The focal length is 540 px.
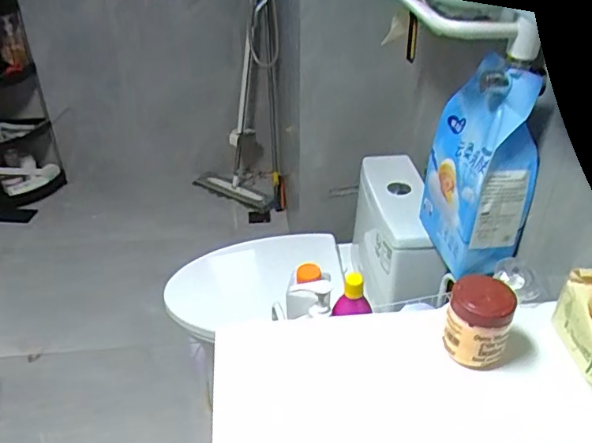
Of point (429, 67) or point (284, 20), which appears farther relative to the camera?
point (284, 20)

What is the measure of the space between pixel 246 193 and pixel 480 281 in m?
2.047

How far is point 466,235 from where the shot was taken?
0.924m

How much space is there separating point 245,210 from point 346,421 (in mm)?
1727

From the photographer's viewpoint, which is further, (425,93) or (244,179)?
(244,179)

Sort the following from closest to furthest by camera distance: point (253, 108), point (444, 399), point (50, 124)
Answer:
point (444, 399)
point (253, 108)
point (50, 124)

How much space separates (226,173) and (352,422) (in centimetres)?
200.2

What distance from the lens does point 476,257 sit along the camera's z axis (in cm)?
93.7

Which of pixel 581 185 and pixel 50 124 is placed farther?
pixel 50 124

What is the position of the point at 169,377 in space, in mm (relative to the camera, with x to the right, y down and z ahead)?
(-389, 482, 1663)

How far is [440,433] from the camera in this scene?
24.99 inches

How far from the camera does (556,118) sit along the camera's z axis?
81.7cm

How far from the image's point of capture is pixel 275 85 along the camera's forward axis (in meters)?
2.180

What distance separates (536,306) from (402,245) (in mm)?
442

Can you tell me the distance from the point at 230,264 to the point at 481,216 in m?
0.842

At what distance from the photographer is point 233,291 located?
1582 mm

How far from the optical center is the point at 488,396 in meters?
0.645

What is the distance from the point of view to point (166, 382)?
165.1 cm

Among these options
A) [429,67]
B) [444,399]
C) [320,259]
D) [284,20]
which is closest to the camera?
[444,399]

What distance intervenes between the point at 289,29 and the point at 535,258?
50.76 inches

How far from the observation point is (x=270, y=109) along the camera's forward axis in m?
2.270

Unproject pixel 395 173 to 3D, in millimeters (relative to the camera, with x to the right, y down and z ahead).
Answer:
(238, -116, 1291)

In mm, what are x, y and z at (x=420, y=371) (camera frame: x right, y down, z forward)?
(155, 187, 673)
